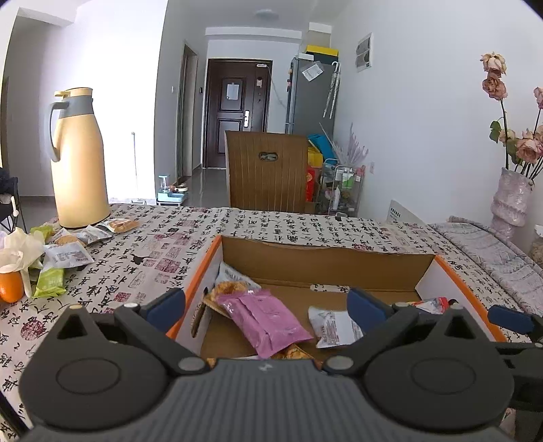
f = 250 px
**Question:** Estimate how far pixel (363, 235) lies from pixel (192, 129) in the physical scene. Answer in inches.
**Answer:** Pixel (192, 129) and pixel (363, 235) sit about 145.8 in from each other.

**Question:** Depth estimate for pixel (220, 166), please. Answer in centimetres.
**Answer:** Looking through the camera, pixel (220, 166) is about 453.9 cm away.

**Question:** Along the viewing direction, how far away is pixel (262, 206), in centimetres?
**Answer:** The distance from the camera to pixel (262, 206) is 115.7 cm.

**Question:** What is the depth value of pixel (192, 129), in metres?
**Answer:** In this image, the depth of pixel (192, 129) is roughly 3.618 m.

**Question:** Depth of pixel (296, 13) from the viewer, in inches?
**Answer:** Pixel (296, 13) sits 105.2 in from the camera.

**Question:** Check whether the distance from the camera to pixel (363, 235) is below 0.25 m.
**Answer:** No

